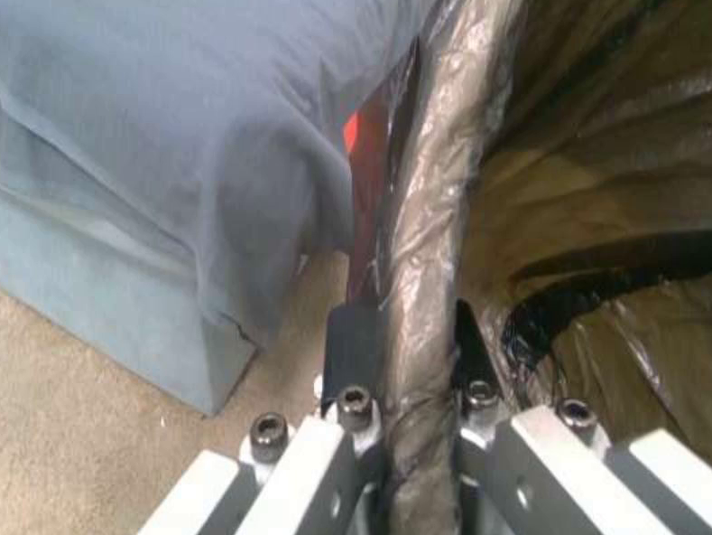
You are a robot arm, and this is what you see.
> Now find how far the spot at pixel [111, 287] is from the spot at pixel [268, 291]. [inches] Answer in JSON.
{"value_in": 8.1}
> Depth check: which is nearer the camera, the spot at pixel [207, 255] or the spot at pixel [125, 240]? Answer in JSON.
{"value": "spot at pixel [207, 255]"}
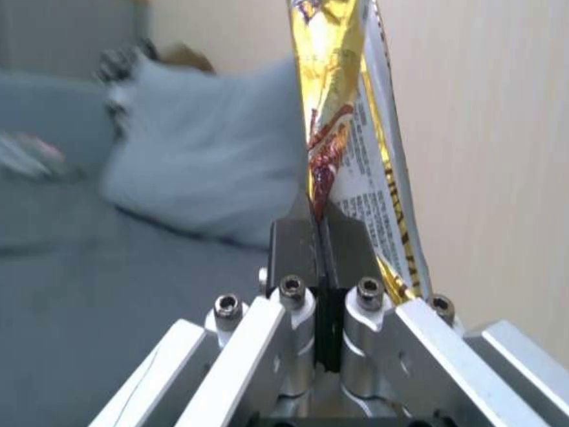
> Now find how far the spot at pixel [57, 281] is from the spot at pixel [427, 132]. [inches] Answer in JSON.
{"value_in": 29.8}
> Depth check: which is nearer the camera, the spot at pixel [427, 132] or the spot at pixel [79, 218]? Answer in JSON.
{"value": "spot at pixel [427, 132]"}
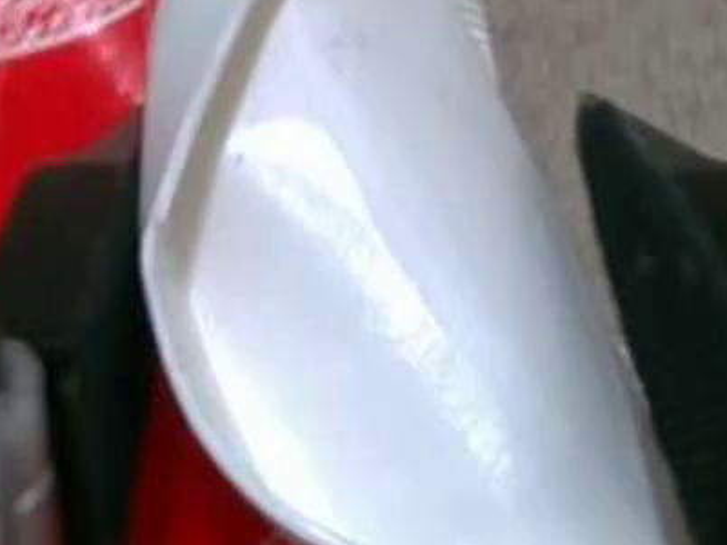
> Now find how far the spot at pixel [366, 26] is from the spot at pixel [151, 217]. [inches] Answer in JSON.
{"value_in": 1.4}
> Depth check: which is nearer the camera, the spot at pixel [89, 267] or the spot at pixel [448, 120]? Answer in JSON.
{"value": "spot at pixel [89, 267]"}
